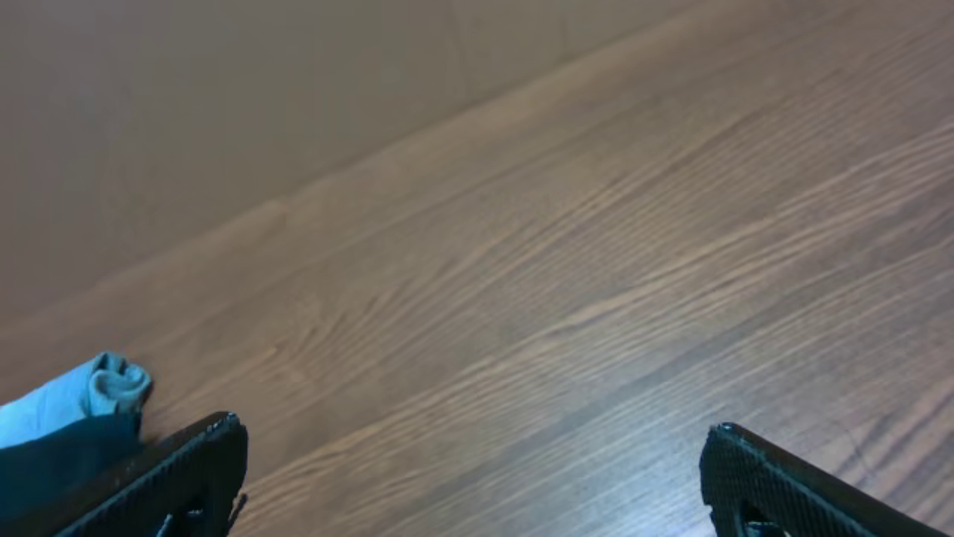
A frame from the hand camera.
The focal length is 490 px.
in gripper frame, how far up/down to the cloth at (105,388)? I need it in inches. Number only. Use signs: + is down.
7.8
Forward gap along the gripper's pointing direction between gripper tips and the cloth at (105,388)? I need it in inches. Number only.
9.8
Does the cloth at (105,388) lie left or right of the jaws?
left
